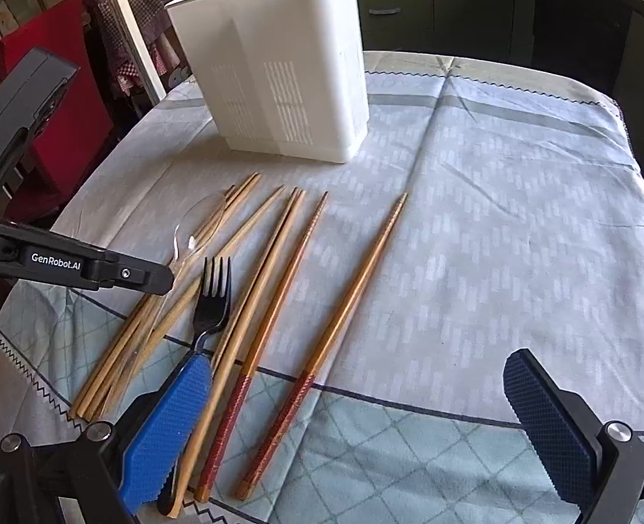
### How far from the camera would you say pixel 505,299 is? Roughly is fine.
20cm.

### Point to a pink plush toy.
No pink plush toy visible.

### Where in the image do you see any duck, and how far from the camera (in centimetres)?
Not in frame.

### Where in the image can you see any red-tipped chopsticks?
288,409

